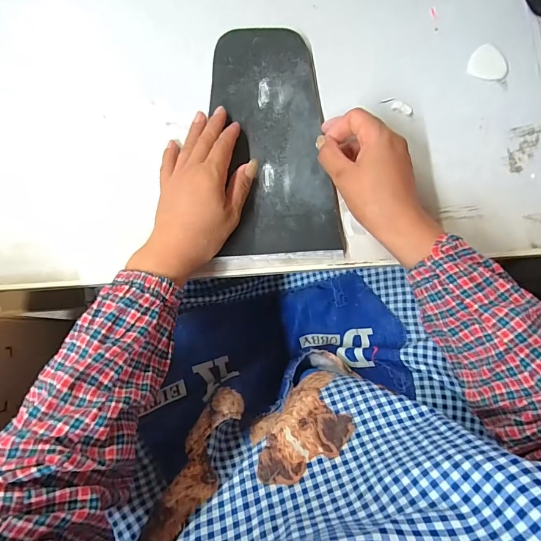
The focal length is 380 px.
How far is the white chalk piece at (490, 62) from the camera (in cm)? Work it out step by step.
Edges: (466, 67), (508, 67)
Actual size ≈ 4.6 cm
Apparent size = 508 − 466 = 42 px
Depth = focal length × actual size ÷ apparent size = 380 × 4.6 ÷ 42 = 41.6 cm
